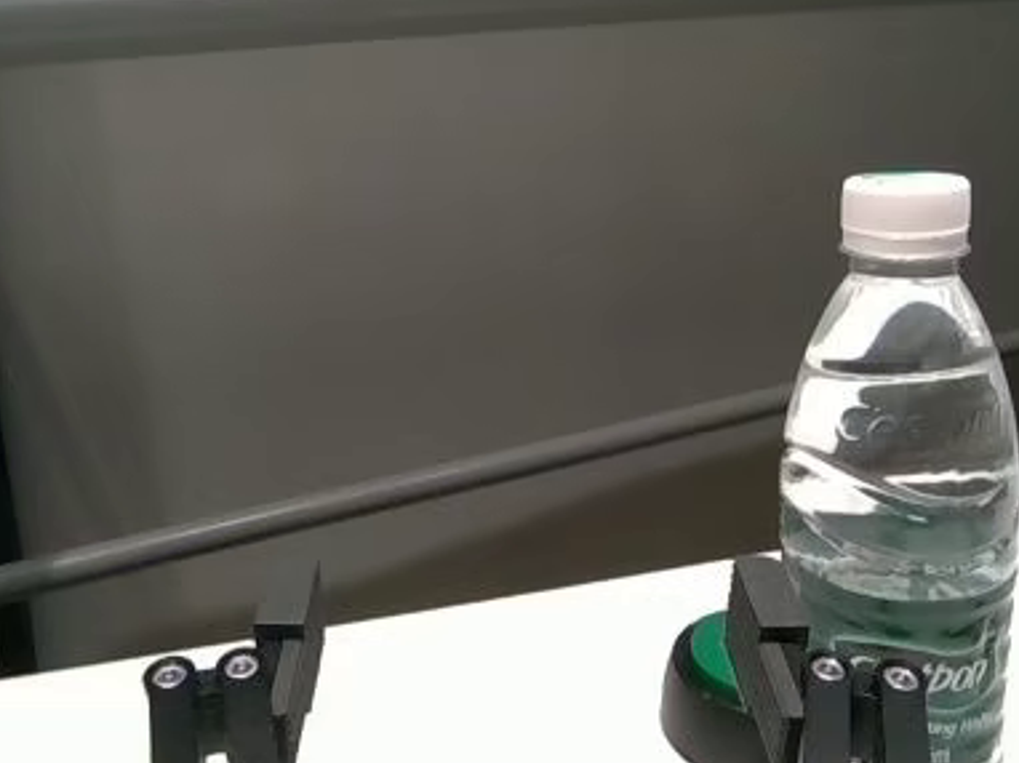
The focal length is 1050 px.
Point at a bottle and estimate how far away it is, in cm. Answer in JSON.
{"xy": [897, 436], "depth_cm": 25.7}
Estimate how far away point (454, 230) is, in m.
0.93
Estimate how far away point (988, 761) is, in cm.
27.6
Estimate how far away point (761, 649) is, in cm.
14.9
